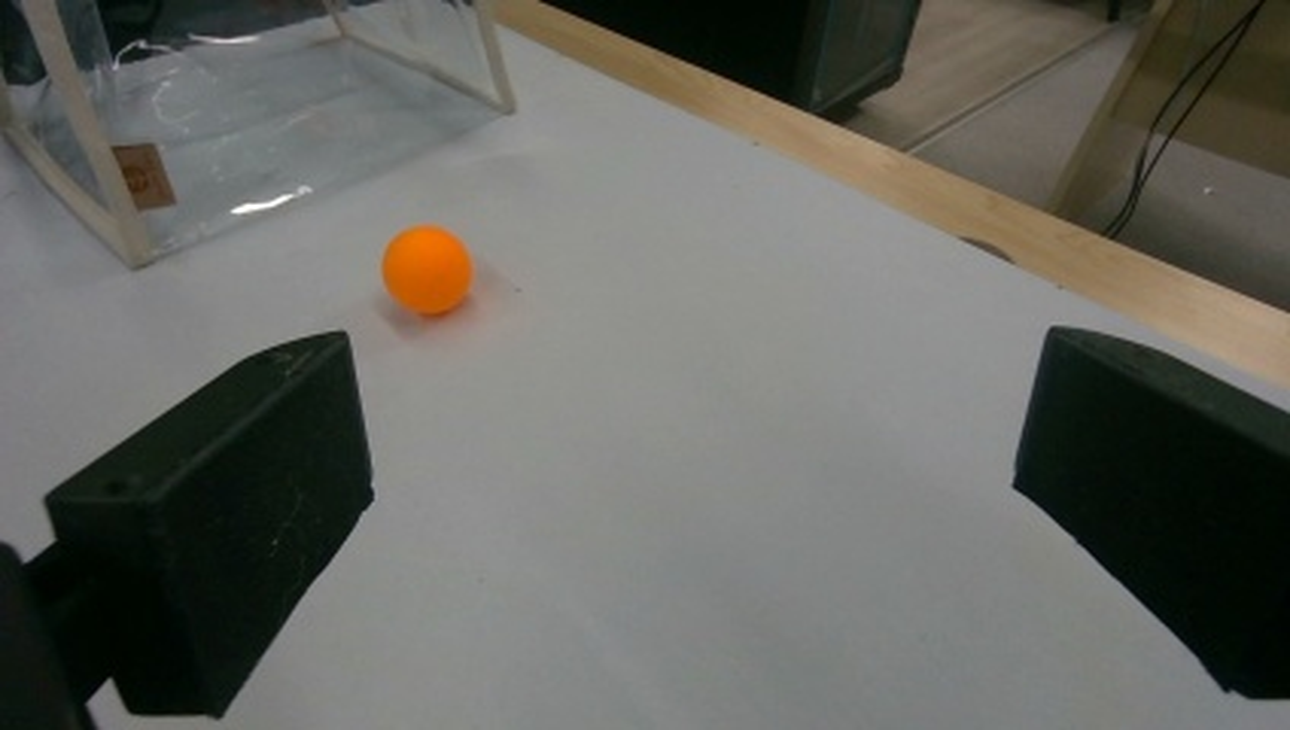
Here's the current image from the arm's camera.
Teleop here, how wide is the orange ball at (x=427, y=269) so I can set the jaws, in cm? About 3.7 cm, judging by the image.
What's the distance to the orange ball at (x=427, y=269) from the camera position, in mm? The camera is 292 mm from the orange ball at (x=427, y=269).
